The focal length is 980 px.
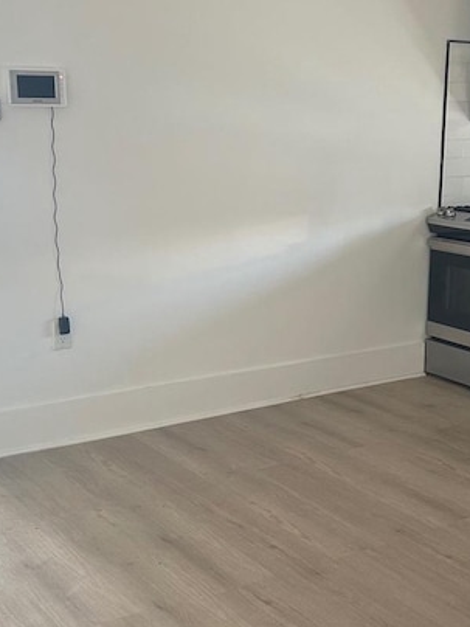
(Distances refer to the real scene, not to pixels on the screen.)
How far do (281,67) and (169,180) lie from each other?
0.80 metres

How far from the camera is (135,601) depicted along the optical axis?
3.00 metres

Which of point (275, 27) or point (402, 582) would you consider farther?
point (275, 27)

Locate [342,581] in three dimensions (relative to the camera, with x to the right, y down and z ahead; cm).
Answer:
(34, 85, 312)

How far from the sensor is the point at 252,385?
4828 mm

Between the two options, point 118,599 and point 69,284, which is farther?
point 69,284

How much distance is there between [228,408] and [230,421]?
13cm

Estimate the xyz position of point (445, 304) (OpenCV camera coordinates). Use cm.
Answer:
(114, -5, 524)

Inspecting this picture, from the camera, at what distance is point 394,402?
493 cm

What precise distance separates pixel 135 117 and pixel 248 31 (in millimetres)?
709

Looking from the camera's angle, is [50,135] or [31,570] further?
[50,135]

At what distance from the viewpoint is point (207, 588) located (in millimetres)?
3071

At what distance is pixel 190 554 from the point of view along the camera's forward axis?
3293 mm

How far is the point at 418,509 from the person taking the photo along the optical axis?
3651mm

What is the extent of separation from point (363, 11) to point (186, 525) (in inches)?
108

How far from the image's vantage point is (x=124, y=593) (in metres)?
3.05

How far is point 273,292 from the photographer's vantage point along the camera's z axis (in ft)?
15.8

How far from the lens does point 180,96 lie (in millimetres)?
4369

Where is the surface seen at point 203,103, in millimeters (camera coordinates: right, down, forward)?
(-140, -959, 4439)

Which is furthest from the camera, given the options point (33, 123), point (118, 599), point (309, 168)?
point (309, 168)

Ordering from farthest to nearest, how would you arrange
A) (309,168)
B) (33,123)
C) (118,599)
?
(309,168), (33,123), (118,599)

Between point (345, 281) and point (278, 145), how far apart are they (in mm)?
826

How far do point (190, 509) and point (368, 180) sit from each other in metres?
2.16
